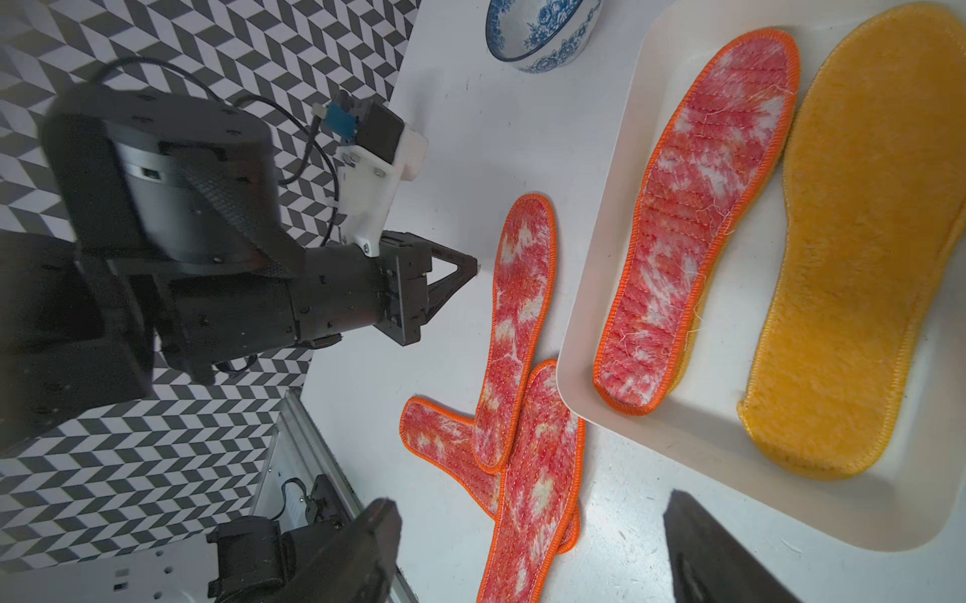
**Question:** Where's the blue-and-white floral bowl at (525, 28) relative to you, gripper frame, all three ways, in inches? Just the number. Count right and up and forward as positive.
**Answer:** (0.6, 7.0, 14.1)

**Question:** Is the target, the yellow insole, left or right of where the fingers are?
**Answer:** right

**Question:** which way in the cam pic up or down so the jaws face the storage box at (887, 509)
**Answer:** down

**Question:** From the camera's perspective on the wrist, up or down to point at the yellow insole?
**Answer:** up

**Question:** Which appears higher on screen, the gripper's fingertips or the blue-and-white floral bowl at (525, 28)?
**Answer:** the blue-and-white floral bowl at (525, 28)

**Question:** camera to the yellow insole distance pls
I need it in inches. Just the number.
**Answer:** 6.9

